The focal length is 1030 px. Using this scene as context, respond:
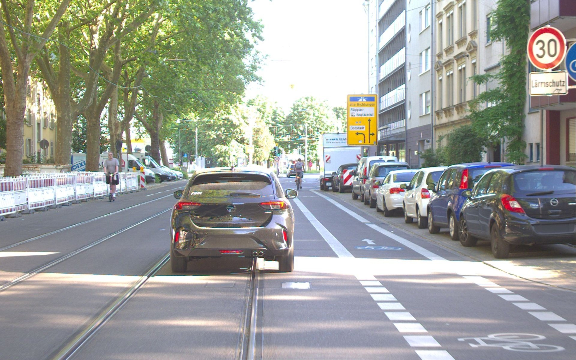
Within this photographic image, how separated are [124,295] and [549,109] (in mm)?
29670

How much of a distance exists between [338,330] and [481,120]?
36721 mm

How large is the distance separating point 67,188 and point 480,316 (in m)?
28.4

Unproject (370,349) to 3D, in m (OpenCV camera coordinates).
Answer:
(0.69, 1.40, 8.38)

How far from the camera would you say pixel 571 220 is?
15893 mm

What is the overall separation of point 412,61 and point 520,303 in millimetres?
68131

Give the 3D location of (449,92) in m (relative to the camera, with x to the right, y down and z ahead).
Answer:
(9.87, -5.02, 61.95)

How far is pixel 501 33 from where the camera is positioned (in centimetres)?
4169

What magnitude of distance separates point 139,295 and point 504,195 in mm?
7172

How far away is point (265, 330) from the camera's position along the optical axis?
9332mm

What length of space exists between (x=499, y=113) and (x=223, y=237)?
29.3 m

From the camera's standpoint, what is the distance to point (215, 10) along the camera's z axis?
174 feet

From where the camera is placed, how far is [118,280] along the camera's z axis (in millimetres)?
13107

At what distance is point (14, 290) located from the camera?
39.5ft

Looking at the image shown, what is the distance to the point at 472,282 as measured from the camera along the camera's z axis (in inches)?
520

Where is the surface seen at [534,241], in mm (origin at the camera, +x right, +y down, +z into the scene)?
(3859, 1007, 15956)

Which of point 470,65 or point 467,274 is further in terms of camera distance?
point 470,65

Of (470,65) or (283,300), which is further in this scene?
(470,65)

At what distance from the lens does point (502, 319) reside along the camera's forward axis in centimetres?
1012

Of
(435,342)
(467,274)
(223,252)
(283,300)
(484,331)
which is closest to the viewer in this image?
(435,342)

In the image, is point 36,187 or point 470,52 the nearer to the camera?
point 36,187

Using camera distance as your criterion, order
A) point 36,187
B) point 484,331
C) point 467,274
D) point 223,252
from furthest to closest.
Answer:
point 36,187
point 467,274
point 223,252
point 484,331

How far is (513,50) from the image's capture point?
44.8 meters
